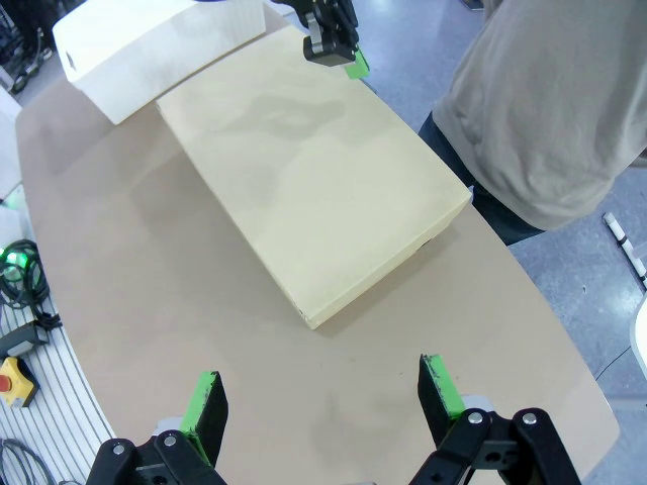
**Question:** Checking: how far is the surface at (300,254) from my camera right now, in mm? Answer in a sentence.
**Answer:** Its depth is about 350 millimeters.

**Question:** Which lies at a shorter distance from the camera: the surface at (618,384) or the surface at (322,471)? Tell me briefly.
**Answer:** the surface at (322,471)

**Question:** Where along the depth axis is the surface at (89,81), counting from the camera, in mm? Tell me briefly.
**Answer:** About 434 millimeters.

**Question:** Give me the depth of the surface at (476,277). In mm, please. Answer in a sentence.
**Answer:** I'd say 456 millimeters.

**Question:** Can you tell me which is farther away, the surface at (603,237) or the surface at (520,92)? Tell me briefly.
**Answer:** the surface at (603,237)

